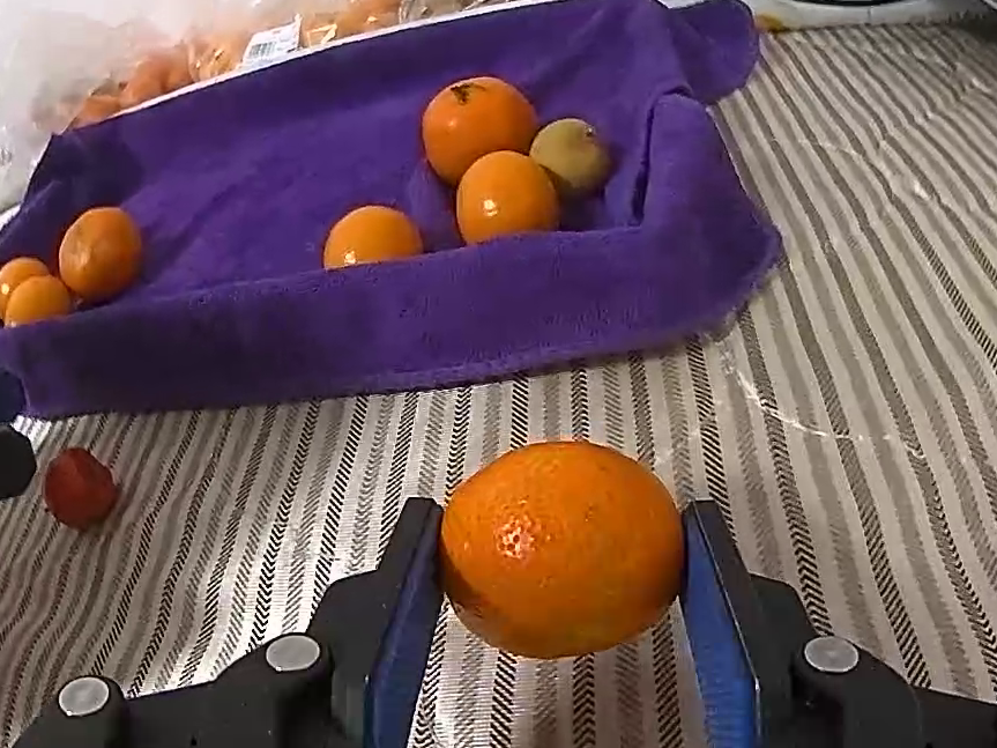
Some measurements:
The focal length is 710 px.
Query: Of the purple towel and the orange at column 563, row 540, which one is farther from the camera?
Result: the purple towel
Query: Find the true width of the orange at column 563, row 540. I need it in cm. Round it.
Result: about 4 cm
